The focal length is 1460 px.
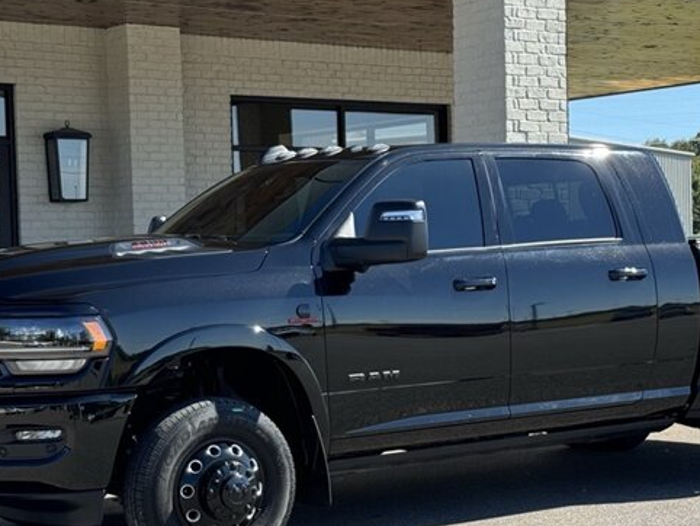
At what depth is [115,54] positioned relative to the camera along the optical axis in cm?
1580

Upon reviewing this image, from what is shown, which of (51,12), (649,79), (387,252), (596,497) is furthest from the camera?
(649,79)

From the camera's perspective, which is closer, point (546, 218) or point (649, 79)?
point (546, 218)

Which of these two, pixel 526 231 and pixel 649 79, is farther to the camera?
pixel 649 79

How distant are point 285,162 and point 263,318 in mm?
1583

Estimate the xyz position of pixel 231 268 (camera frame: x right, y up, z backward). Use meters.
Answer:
(-0.54, -0.02, -6.72)

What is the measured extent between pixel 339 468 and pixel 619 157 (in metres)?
2.51

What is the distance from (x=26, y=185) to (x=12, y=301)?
9423mm

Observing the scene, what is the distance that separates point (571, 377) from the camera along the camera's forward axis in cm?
764

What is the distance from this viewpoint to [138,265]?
21.6ft

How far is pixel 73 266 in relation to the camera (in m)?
6.53

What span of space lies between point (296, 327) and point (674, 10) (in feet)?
32.1

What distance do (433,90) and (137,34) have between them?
4.30 m

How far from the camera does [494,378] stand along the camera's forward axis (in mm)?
7377

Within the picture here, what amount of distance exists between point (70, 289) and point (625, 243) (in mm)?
3149

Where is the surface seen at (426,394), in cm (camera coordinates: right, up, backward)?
(38, -65, -719)

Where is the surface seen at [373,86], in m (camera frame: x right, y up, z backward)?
(0.29, 2.16, -17.91)

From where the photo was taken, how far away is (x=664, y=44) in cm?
1794

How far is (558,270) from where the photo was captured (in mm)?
7621

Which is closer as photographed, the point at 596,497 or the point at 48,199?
the point at 596,497

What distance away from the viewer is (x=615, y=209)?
8.03m

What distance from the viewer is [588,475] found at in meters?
9.06

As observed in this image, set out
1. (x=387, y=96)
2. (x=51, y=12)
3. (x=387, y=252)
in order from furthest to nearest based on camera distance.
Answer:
1. (x=387, y=96)
2. (x=51, y=12)
3. (x=387, y=252)
